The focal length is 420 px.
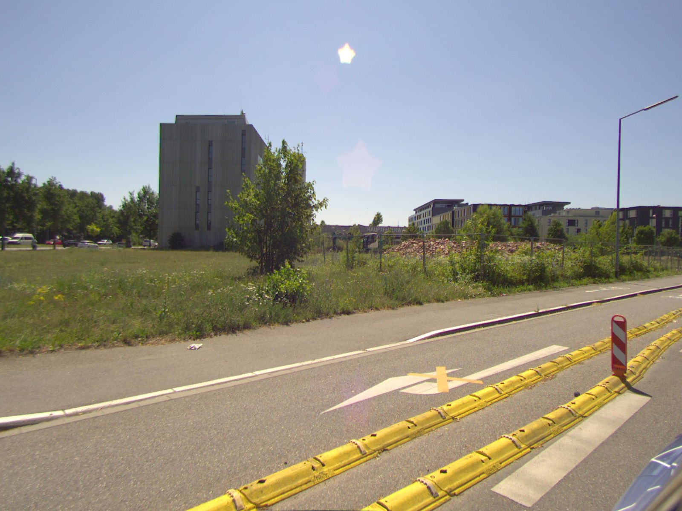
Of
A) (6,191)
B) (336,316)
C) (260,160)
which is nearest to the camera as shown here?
(336,316)

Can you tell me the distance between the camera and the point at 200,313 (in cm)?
729

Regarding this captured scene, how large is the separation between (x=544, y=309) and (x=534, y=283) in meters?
6.56

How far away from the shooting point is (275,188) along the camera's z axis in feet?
51.0

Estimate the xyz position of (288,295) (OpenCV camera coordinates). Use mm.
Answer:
(-1113, 807, 8942)

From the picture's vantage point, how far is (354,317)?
8.87 meters

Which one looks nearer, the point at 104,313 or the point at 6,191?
the point at 104,313

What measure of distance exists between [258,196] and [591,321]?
11.9 m

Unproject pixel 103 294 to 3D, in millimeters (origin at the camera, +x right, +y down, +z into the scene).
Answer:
(-5690, 906, 9937)

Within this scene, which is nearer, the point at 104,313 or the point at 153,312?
the point at 104,313

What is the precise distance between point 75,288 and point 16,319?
14.7 feet

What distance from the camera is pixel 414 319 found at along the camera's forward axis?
882 centimetres

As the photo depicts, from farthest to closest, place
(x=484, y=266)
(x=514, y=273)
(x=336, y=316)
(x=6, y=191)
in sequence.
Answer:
(x=6, y=191)
(x=514, y=273)
(x=484, y=266)
(x=336, y=316)

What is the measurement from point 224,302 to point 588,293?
1332 cm

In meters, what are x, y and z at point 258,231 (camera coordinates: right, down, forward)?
(-3.12, -0.88, 15.94)

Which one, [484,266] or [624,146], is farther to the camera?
[624,146]

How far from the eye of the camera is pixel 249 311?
7.83 m

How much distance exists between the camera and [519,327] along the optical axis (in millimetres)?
8528

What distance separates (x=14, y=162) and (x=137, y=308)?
56.7 metres

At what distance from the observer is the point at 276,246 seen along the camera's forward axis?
54.2 feet

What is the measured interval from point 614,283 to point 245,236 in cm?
1695

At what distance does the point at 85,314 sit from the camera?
275 inches

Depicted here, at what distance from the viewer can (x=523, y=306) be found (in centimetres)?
1123
